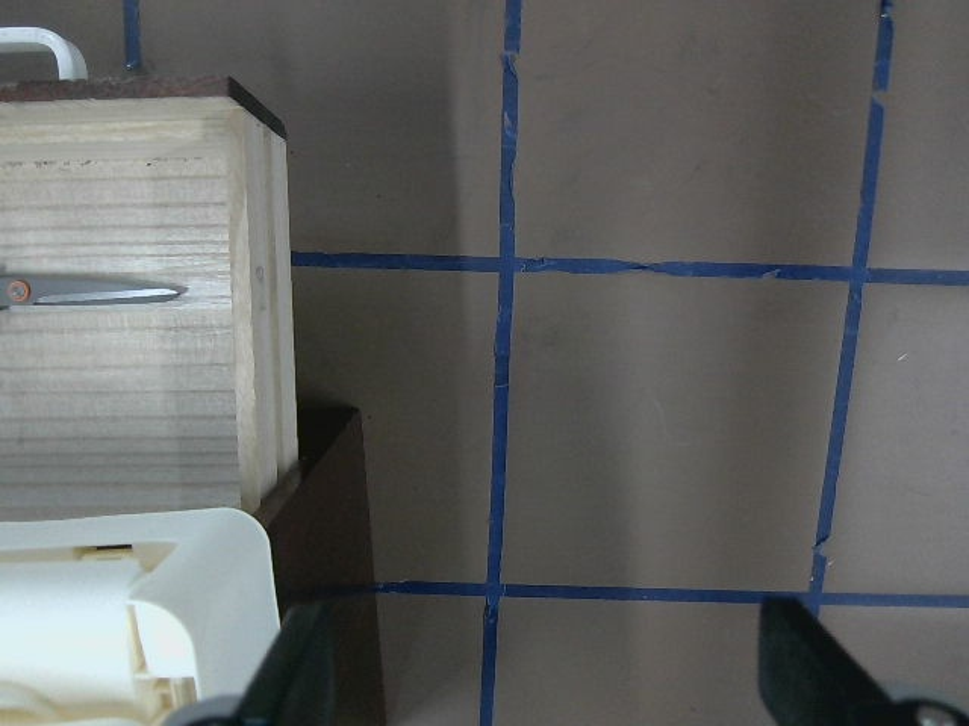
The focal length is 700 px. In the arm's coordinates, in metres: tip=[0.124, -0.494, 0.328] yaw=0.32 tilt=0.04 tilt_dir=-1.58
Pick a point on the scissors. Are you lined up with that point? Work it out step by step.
Scissors: at (18, 288)
Where the gripper would land: (512, 384)
Offset right in the image ≈ -0.256 m
Offset up in the image ≈ 0.074 m
Image right, in the arm's axes = (cos(yaw), sin(yaw)) = (cos(0.32), sin(0.32)) = (0.949, 0.315)
Image up, in the arm's axes = (-sin(yaw), cos(yaw)) = (-0.315, 0.949)
Move = offset right · image right + offset up · image up = -0.256 · (0.949, 0.315) + 0.074 · (-0.315, 0.949) = (-0.266, -0.010) m
Goal = tip + move = (0.124, -0.494) + (-0.266, -0.010) = (-0.142, -0.504) m
Distance to move = √((-0.266)² + (-0.010)²) = 0.266 m
Lined up (within 0.02 m)? 0.266 ≥ 0.02, so no
